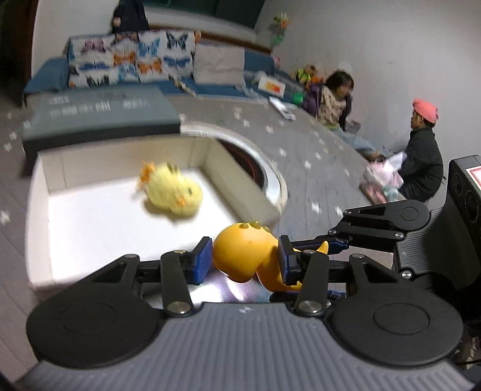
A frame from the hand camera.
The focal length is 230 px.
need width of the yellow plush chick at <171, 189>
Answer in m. 0.058 m
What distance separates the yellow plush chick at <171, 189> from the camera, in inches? 10.4 in
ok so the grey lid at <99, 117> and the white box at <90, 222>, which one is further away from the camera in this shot The grey lid
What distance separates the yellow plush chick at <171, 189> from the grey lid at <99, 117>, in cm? 18.6 cm
